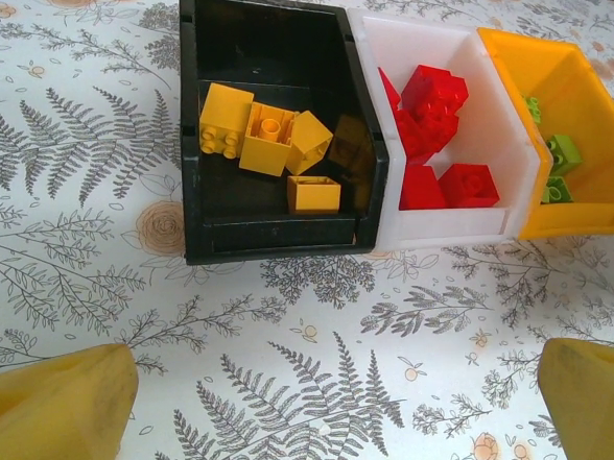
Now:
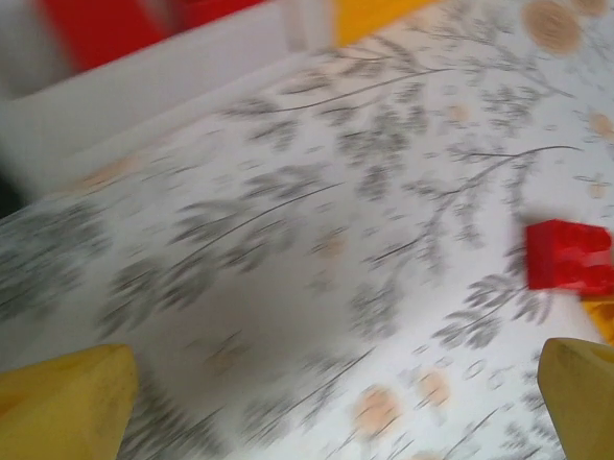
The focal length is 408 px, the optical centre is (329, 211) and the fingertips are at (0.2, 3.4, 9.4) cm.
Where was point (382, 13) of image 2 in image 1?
[544, 231]
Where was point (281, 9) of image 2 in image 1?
[501, 213]
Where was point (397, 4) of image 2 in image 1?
[552, 230]
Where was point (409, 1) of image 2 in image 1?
[560, 230]
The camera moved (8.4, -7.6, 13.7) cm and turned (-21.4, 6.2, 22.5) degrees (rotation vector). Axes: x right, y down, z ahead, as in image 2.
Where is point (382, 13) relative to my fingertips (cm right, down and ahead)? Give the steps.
In image 1: (544, 231)
Lens distortion: small
With the camera's turn undone = (544, 231) rotated by (21.4, -6.2, -22.5) degrees = (468, -1)
Shift in x = 468 - 382 = 86 px
Pixels from centre = 468 - 329 = 139 px
Depth = (focal length · move right - pixels from centre · move ahead) / shift = (408 · 8.4 - 139 · 13.7) / 86 = (3427.2 - 1904.3) / 86 = 1522.9 / 86 = 17.7 cm
Right of the camera = (x - centre x) · depth / focal length = (382 - 329) · 17.7 / 408 = 2.3 cm
Down from the camera = (y - centre y) · depth / focal length = (13 - 211) · 17.7 / 408 = -8.6 cm
From the fingertips = (right, down, depth) - fingertips = (2.3, -8.6, 17.7) - (0.2, 3.4, 9.4) = (2.1, -12.0, 8.3) cm
If I closed now, would that point be between the fingertips? no
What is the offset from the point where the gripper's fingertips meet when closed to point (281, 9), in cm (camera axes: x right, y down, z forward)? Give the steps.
In image 1: (501, 213)
Lens distortion: small
With the camera's turn undone = (501, 213) rotated by (21.4, -6.2, -22.5) degrees = (422, -4)
Shift in x = 422 - 281 = 141 px
Pixels from centre = 422 - 329 = 93 px
Depth = (focal length · move right - pixels from centre · move ahead) / shift = (408 · 8.4 - 93 · 13.7) / 141 = (3427.2 - 1274.1) / 141 = 2153.1 / 141 = 15.3 cm
Right of the camera = (x - centre x) · depth / focal length = (281 - 329) · 15.3 / 408 = -1.8 cm
Down from the camera = (y - centre y) · depth / focal length = (9 - 211) · 15.3 / 408 = -7.6 cm
From the fingertips = (right, down, depth) - fingertips = (-1.8, -7.6, 15.3) - (0.2, 3.4, 9.4) = (-2.0, -11.0, 5.9) cm
If I closed now, would that point be between the fingertips? no
